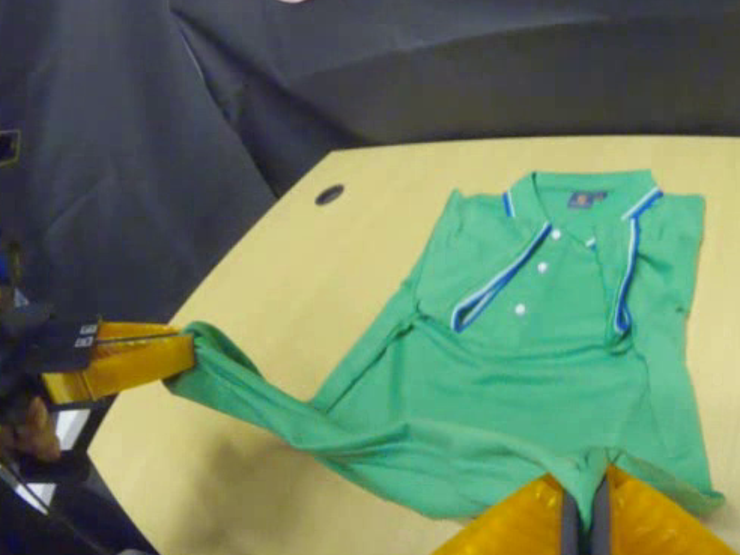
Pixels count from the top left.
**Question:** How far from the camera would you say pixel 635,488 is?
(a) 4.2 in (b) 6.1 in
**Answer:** a

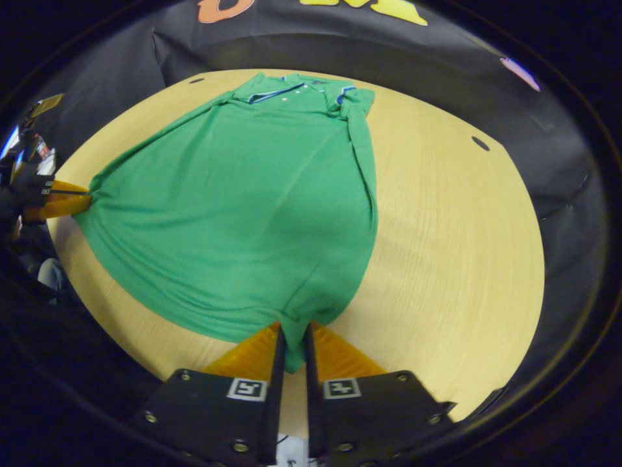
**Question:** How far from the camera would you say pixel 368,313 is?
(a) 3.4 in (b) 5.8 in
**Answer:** b

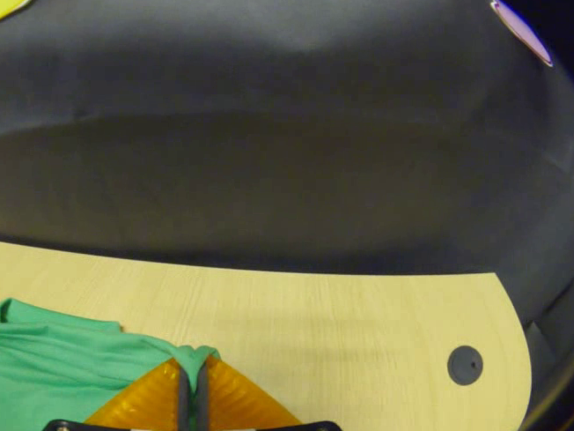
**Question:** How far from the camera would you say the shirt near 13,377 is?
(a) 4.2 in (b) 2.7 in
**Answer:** a

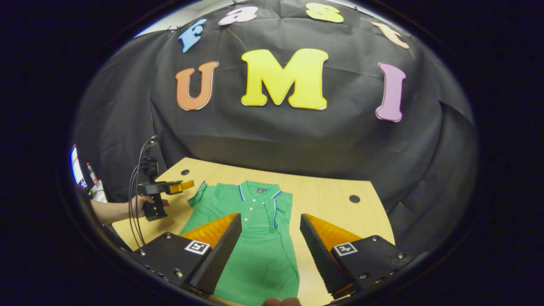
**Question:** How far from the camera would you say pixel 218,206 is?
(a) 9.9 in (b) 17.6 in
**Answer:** b

